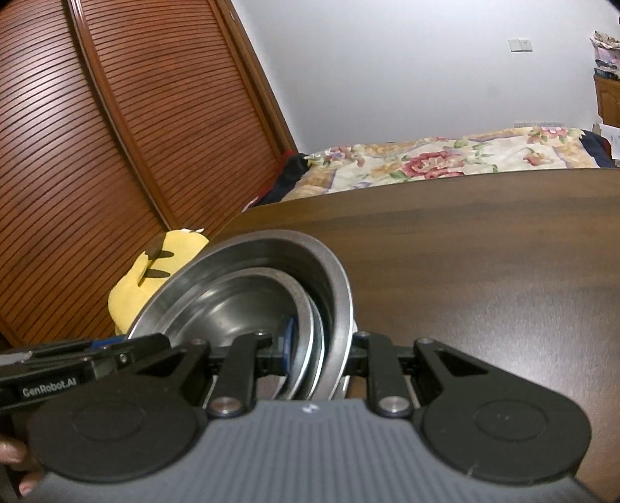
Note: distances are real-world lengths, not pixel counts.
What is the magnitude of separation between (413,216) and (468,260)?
98mm

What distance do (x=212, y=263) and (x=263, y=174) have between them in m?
1.131

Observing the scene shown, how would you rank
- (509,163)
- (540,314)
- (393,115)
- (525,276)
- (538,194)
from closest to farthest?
(540,314)
(525,276)
(538,194)
(509,163)
(393,115)

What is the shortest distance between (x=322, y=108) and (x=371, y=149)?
3.106 ft

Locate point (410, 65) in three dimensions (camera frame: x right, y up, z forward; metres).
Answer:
(0.656, 1.261, 1.536)

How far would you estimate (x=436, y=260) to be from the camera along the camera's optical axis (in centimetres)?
23.4

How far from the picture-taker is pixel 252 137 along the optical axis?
46.82 inches

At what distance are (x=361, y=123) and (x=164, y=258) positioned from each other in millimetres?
1774

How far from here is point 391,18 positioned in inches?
53.45

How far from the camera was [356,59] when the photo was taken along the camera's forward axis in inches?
65.01

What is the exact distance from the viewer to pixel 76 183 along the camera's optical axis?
0.593m

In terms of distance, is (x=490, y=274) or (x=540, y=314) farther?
(x=490, y=274)

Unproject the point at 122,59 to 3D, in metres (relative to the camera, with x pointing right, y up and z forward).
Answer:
(-0.627, 0.642, 0.620)

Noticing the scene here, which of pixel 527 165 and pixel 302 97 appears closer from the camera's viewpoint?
pixel 527 165

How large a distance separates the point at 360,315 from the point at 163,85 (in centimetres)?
102.6

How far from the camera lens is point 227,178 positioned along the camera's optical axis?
3.516 feet

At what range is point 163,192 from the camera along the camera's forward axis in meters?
0.826

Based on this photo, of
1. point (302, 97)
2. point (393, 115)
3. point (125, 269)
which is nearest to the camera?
point (125, 269)

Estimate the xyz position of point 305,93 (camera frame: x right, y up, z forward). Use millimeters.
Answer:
(-53, 1248, 1986)

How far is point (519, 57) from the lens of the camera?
1.131 metres

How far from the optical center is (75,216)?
59.5 cm

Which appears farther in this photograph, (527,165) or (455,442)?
(527,165)

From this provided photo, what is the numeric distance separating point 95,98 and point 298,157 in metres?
0.926
